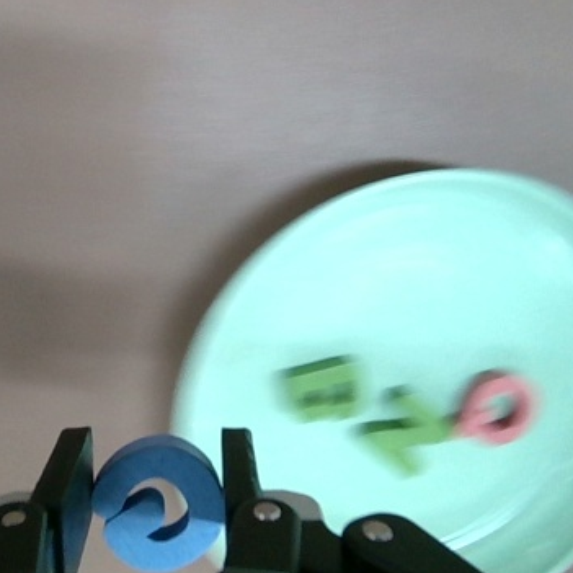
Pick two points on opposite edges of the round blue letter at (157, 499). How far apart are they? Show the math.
True size ≈ 3.1 cm
Edges: (133, 443), (187, 566)
Apparent size = √((187 − 133)² + (566 − 443)²) = 134 px
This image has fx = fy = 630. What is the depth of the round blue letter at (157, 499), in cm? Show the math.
Depth = focal length × true size / apparent size = 630 × 3.1 / 134 = 14.6 cm
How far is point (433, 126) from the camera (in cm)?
24.8
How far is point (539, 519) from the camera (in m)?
0.27
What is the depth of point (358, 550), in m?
0.10
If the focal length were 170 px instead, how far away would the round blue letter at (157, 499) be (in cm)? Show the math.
Depth = focal length × true size / apparent size = 170 × 3.1 / 134 = 3.9 cm
